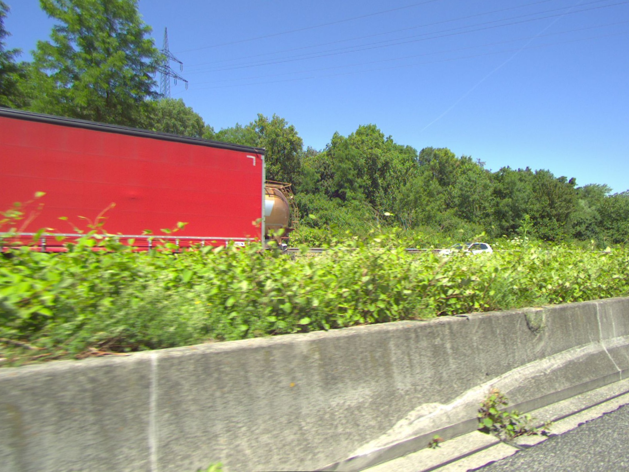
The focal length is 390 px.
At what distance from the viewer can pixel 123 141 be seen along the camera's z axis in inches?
385

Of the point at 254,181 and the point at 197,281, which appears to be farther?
the point at 254,181

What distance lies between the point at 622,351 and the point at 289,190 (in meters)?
9.27

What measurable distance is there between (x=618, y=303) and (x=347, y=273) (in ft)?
13.9

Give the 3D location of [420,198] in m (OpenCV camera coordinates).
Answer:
(12.44, -4.28, 46.13)

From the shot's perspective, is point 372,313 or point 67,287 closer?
point 67,287

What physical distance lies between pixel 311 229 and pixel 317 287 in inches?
33.4

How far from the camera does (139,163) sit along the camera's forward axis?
10000 millimetres

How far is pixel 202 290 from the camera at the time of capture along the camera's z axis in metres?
2.69

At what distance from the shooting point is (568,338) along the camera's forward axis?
446cm

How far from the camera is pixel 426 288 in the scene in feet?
11.8

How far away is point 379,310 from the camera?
10.6 ft

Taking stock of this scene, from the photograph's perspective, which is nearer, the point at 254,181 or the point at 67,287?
the point at 67,287

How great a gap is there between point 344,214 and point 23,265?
102ft

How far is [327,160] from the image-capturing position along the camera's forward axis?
219 ft

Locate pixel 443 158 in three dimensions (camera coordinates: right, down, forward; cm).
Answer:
(2656, -1529, 8074)

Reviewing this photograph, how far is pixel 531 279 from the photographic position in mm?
4360

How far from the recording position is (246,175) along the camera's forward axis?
11.7 meters

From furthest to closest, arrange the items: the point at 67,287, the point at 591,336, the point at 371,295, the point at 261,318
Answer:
the point at 591,336, the point at 371,295, the point at 261,318, the point at 67,287

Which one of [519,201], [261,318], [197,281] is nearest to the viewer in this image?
[261,318]

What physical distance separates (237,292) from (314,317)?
590mm

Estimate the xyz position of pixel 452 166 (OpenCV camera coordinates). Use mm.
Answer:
(28170, -13733, 80371)

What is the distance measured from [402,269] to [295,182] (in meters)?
9.54
